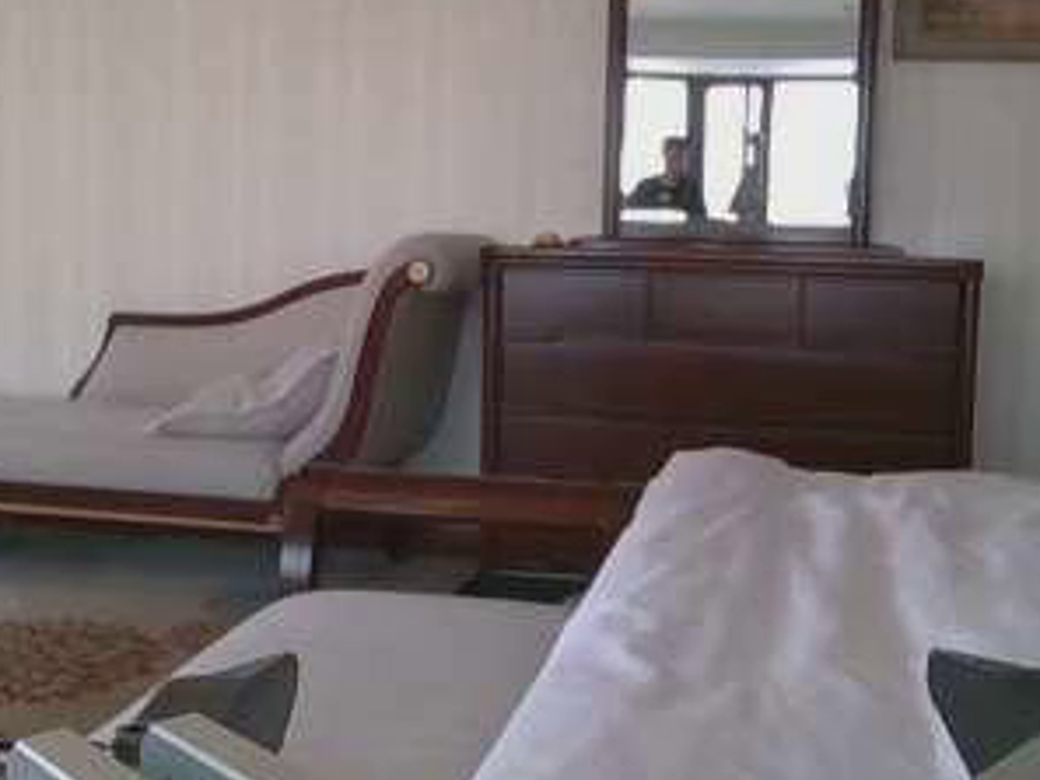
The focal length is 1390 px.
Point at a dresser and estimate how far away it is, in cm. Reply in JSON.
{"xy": [632, 355], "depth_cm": 321.7}
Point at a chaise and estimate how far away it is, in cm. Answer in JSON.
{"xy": [197, 414], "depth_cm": 319.9}
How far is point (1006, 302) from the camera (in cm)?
352.6
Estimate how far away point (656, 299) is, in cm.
319.6
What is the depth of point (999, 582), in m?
1.181
